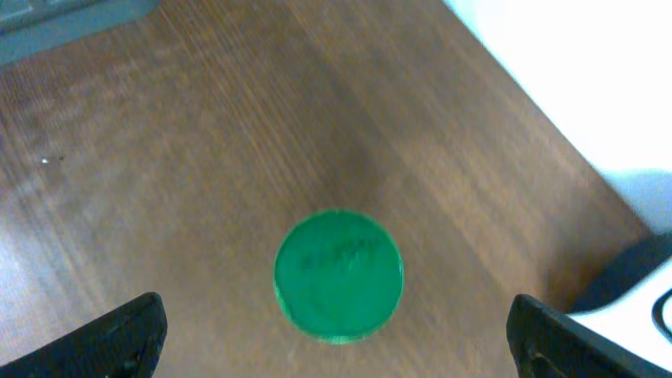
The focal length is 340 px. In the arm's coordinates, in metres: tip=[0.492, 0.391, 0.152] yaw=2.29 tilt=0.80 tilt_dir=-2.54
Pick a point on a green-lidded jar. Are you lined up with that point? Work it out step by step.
Green-lidded jar: pixel (339, 264)
Where the gripper would land if it went straight down: (314, 315)
Gap right in the image: about 0.012 m
Gap up in the image: about 0.026 m
Image right, in the arm's axes = (cos(yaw), sin(yaw)) = (cos(2.29), sin(2.29)) = (-0.659, 0.752)
Image up, in the arm's axes = (-sin(yaw), cos(yaw)) = (-0.752, -0.659)
Move = gap right * image right + gap up * image up = 0.012 * (-0.659, 0.752) + 0.026 * (-0.752, -0.659) = (-0.027, -0.008) m
New position = tip + move = (0.492, 0.391) + (-0.027, -0.008) = (0.465, 0.383) m
Distance to move = sqrt((-0.027)^2 + (-0.008)^2) = 0.028 m
Lined up (within 0.02 m)? 0.028 >= 0.02, so no
